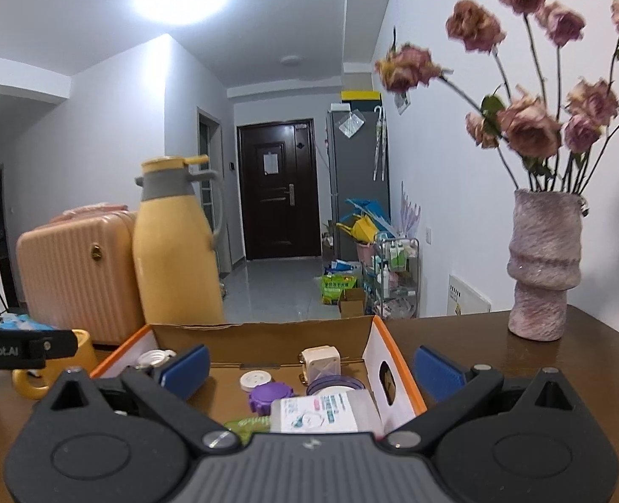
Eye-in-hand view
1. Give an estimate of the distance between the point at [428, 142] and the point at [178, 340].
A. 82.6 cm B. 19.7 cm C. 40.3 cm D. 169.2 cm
D
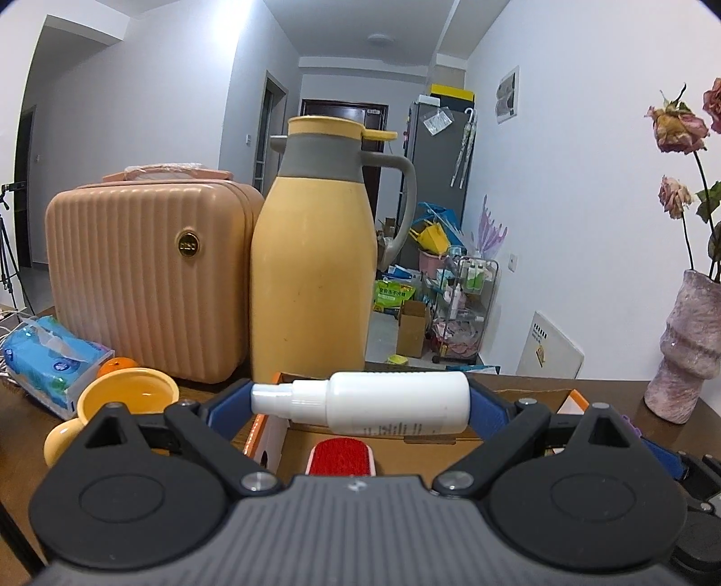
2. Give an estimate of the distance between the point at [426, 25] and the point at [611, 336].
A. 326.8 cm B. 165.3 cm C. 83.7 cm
A
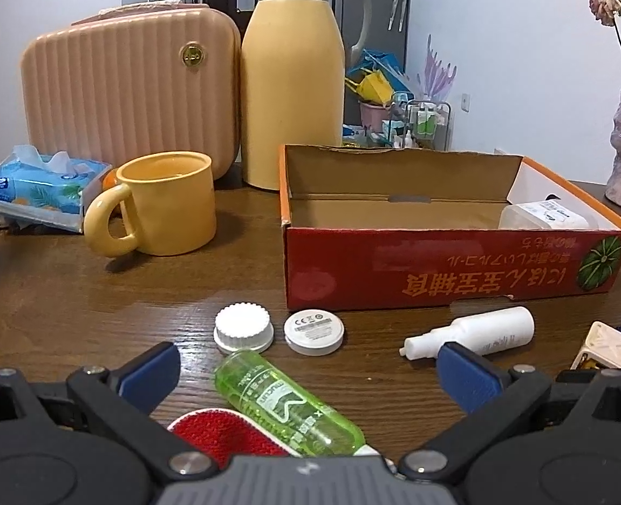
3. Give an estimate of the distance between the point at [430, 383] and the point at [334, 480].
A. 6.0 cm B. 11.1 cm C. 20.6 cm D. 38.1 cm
C
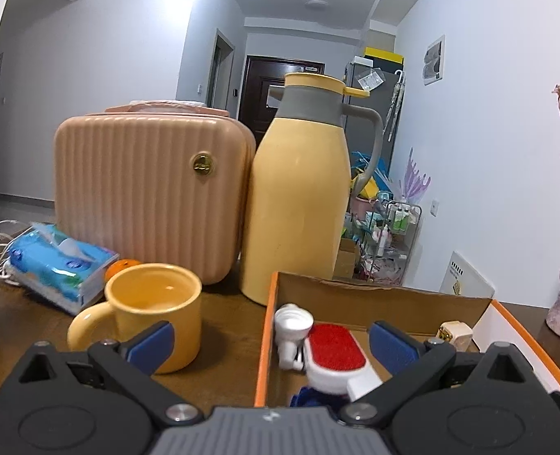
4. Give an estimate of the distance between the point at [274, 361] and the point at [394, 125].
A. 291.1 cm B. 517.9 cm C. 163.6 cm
A
